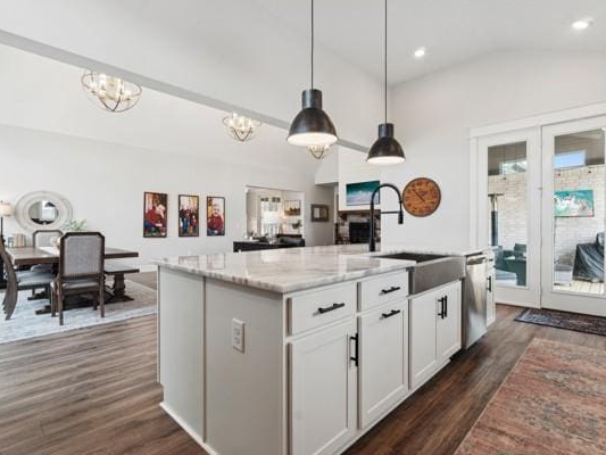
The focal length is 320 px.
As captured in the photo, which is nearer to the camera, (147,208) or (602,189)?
(602,189)

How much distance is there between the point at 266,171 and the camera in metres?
10.5

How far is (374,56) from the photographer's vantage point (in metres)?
4.59

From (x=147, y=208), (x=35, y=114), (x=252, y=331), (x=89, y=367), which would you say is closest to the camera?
(x=252, y=331)

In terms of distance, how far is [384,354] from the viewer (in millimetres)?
1789

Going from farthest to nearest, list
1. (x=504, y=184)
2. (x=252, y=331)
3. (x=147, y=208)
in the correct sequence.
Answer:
(x=147, y=208), (x=504, y=184), (x=252, y=331)

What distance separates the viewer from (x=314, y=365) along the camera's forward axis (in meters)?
1.35

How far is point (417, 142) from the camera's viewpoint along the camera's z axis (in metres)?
5.41

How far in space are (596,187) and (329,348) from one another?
172 inches

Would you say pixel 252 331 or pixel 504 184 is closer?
pixel 252 331

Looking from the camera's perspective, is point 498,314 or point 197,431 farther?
point 498,314

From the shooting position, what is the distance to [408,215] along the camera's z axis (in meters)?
5.55

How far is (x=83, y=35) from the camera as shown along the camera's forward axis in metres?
2.30

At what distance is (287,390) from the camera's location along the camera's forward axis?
125cm

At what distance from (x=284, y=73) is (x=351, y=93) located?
140 cm

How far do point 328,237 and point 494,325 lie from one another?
31.6 ft

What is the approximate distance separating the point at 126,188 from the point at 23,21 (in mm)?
5864

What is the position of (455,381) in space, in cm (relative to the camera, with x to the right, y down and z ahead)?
(111, 112, 235)

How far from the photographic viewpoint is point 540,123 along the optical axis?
13.9 feet

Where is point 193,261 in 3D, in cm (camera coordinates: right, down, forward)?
(-66, 20, 193)

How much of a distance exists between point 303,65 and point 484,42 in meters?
2.50

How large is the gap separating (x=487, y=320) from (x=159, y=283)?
307 centimetres

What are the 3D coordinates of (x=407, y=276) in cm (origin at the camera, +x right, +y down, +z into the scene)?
(65, 31, 201)
